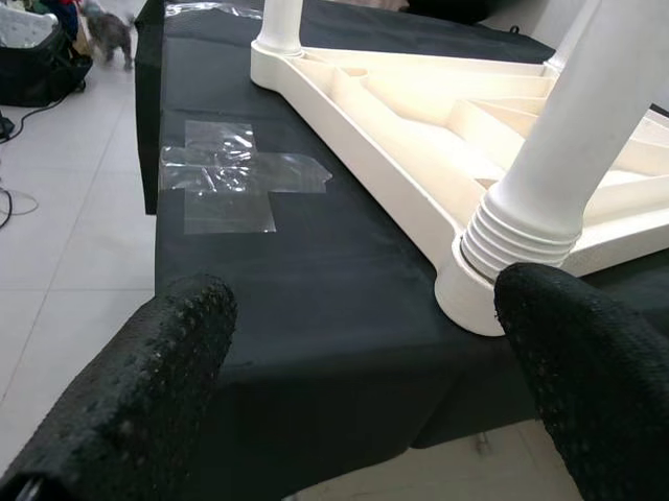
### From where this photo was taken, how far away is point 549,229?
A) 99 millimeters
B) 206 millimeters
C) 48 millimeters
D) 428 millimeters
B

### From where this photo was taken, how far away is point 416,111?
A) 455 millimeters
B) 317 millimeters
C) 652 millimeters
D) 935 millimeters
A

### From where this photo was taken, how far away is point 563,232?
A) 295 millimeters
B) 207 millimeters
B

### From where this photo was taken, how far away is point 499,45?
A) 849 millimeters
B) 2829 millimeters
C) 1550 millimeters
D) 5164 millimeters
A

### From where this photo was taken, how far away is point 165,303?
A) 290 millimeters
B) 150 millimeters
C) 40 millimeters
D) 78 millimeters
D

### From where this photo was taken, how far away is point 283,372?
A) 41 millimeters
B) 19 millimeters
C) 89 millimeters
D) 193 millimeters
D

